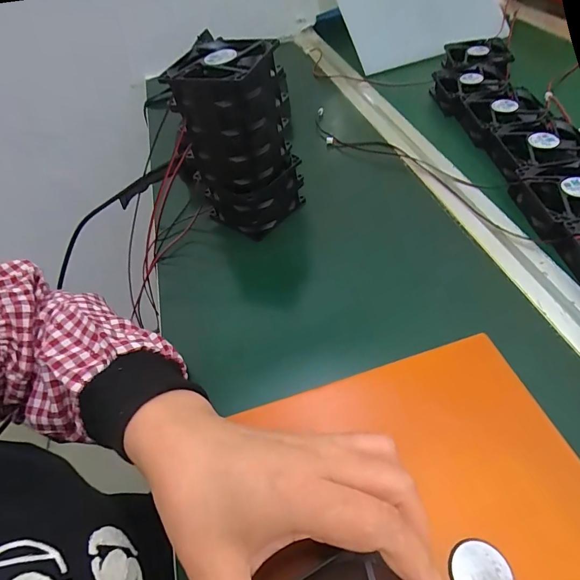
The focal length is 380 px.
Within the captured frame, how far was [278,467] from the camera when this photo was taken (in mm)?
173

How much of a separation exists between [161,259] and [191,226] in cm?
5.1

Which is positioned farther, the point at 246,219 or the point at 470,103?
the point at 470,103

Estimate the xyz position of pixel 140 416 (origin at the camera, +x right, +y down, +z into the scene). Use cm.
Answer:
(-8.2, 6.9, 20.6)

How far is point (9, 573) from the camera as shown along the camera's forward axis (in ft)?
0.48

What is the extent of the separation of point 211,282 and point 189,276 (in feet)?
0.13

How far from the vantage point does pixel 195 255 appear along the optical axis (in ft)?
1.45

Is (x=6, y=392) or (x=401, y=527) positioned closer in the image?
(x=401, y=527)

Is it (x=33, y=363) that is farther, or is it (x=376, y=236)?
(x=376, y=236)

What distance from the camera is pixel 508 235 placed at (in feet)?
1.14

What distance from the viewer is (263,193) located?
1.223 feet

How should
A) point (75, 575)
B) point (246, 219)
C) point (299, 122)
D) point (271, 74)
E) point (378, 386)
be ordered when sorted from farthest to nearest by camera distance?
point (299, 122) → point (246, 219) → point (271, 74) → point (378, 386) → point (75, 575)

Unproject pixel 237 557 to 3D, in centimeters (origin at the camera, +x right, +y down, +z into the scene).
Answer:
(-2.3, 11.6, 16.4)

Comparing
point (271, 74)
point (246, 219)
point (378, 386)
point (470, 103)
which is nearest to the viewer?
point (378, 386)

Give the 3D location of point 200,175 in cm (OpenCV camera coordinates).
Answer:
(-9.0, -11.5, 37.9)

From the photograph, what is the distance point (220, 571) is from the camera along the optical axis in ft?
0.54

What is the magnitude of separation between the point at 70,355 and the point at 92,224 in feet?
1.19

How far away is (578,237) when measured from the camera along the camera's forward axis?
30.9 centimetres

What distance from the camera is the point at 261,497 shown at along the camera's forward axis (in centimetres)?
16.5

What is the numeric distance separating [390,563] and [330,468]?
44 millimetres

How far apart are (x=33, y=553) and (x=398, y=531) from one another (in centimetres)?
15.3

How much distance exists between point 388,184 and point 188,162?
0.23 meters

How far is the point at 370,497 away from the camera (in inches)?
6.65
